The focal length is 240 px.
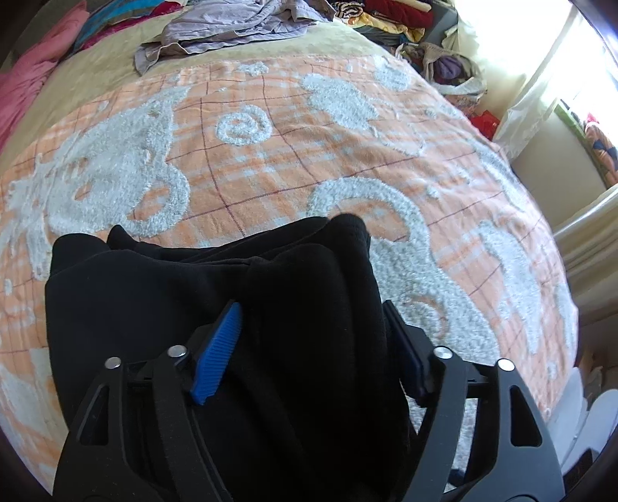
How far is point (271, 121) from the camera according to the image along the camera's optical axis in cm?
23.4

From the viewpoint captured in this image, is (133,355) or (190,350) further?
(133,355)

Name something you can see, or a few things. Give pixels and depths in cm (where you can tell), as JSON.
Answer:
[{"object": "bright window", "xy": [541, 58]}, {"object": "crumpled lilac garment", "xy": [231, 27]}, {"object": "bag", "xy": [456, 69], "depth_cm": 82.9}, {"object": "small black garment", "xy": [216, 309]}]

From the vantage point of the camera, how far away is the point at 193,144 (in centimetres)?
20.3

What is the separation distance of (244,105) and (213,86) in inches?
2.83

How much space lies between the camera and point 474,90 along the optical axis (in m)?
0.83

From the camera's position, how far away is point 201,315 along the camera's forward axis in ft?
0.38

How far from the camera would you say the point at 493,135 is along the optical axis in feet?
3.04

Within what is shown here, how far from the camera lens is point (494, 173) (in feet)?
0.89

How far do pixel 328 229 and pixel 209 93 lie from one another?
0.855 ft

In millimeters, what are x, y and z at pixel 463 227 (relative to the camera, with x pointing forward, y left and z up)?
(211, -162, 20)

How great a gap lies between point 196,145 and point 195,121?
40 mm

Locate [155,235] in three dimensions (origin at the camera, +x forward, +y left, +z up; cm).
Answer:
(16.2, 12.2, 0.9)

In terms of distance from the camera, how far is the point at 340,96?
0.904 feet

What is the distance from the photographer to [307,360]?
9.1cm

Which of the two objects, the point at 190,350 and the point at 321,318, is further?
the point at 321,318

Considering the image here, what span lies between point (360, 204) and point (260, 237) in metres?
0.10

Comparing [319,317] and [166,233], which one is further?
[166,233]
